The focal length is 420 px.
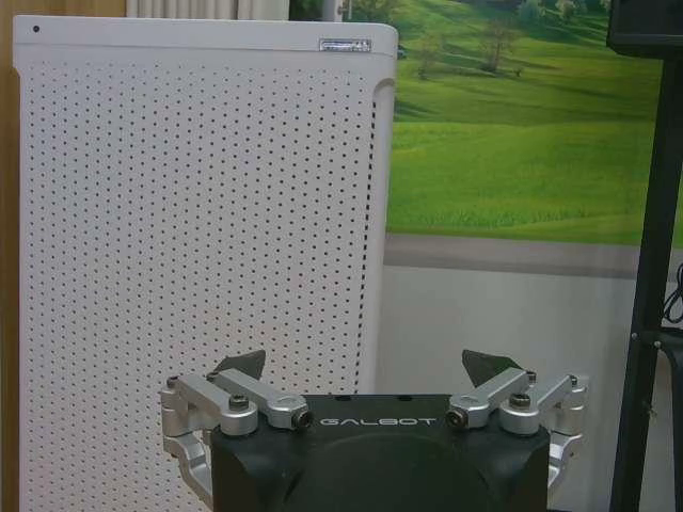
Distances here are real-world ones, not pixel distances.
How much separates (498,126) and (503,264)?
34.9 centimetres

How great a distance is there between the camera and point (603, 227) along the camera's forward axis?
105.2cm

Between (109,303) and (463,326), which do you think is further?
(463,326)

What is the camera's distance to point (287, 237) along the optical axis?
1.945 feet

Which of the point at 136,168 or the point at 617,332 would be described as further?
the point at 617,332

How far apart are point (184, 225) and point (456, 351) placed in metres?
0.79

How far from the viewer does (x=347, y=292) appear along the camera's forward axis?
1.945ft

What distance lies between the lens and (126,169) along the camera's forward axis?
0.60 metres

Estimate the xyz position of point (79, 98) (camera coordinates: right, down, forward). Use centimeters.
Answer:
(-37.7, -23.6, 60.2)

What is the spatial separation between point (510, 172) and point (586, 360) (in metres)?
0.52

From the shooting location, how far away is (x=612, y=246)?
1.05m

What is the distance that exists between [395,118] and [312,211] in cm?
59.9

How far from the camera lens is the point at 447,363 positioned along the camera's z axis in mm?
1118

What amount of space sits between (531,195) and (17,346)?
1130 mm

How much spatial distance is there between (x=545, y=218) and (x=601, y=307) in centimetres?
27.0

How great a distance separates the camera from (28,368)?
0.64 metres

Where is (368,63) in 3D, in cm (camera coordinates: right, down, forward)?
(3.6, -26.9, 56.7)

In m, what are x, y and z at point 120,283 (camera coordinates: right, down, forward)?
(-0.326, 0.030, 0.618)

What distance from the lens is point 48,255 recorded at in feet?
2.05

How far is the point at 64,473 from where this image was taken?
65.0 centimetres

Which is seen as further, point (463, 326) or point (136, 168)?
point (463, 326)
